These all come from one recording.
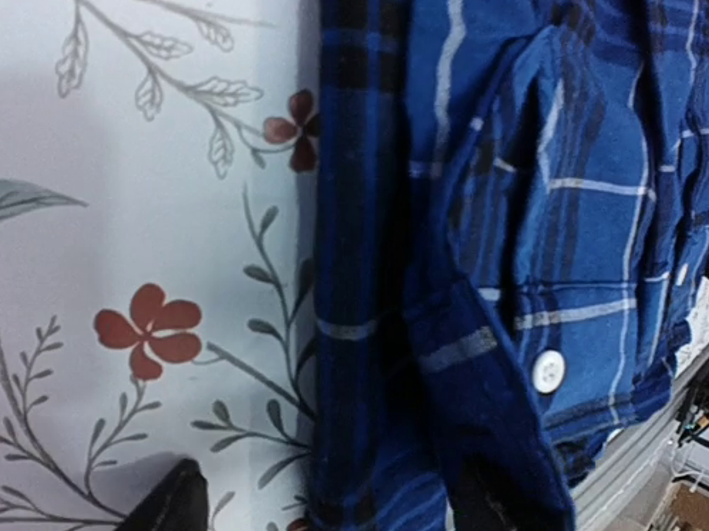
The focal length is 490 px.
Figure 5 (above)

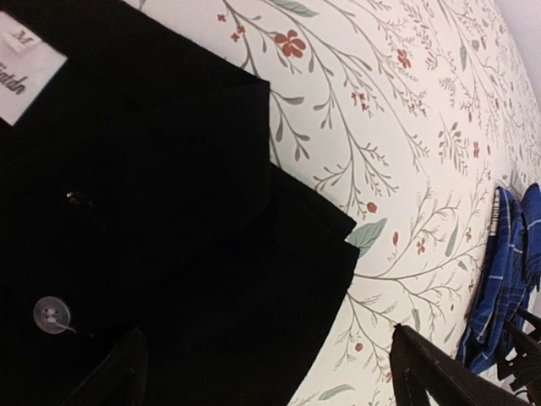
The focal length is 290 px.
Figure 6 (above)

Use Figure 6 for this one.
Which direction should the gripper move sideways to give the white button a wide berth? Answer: Right.
